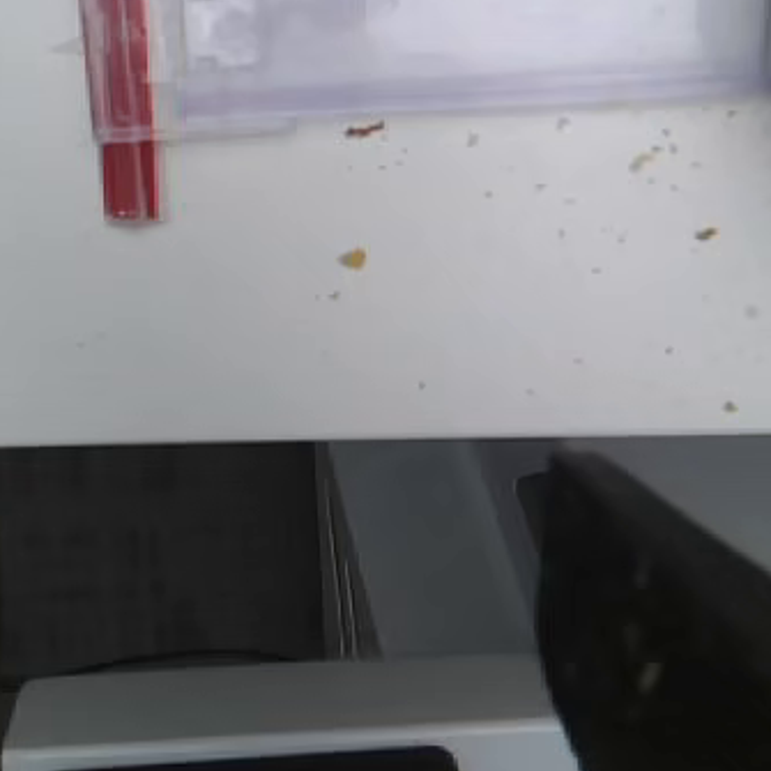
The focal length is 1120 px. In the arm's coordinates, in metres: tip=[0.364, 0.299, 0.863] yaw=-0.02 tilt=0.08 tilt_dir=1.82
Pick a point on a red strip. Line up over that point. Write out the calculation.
Red strip: at (139, 171)
Spot straight below the gripper: (274, 269)
Gap right in the image ≈ -0.025 m
Gap up in the image ≈ 0.019 m
Image right, in the arm's axes = (cos(yaw), sin(yaw)) = (cos(-0.02), sin(-0.02)) = (1.000, -0.020)
Image up, in the arm's axes = (-sin(yaw), cos(yaw)) = (0.020, 1.000)
Move = gap right · image right + gap up · image up = -0.025 · (1.000, -0.020) + 0.019 · (0.020, 1.000) = (-0.025, 0.019) m
New position = tip + move = (0.364, 0.299) + (-0.025, 0.019) = (0.339, 0.318) m
Distance to move = √((-0.025)² + 0.019²) = 0.031 m
Lined up before moving (within 0.02 m)? 0.031 ≥ 0.02, so no
